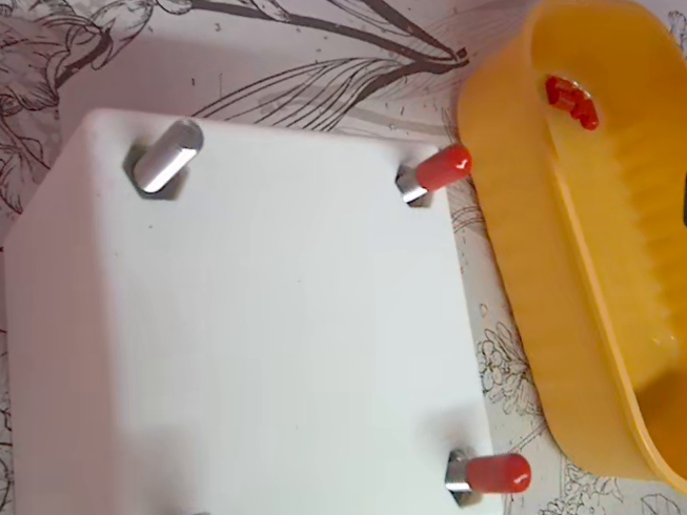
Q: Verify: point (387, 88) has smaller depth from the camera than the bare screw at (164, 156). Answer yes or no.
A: no
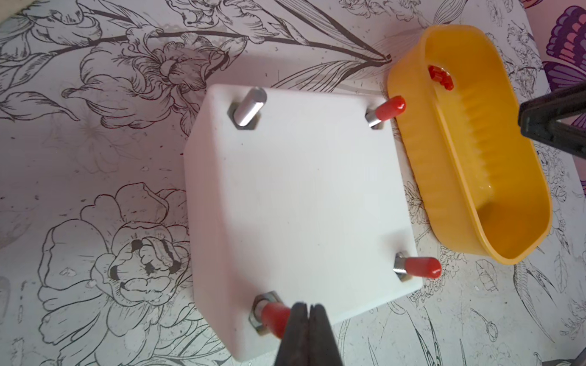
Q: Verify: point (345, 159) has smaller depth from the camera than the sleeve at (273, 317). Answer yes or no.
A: no
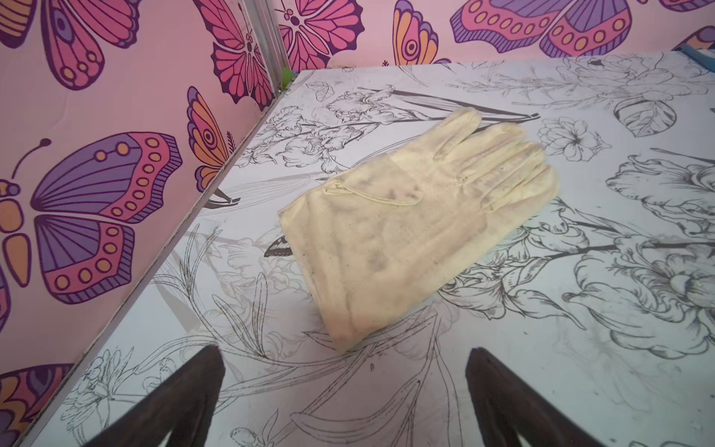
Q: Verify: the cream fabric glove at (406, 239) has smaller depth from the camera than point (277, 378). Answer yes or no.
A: no
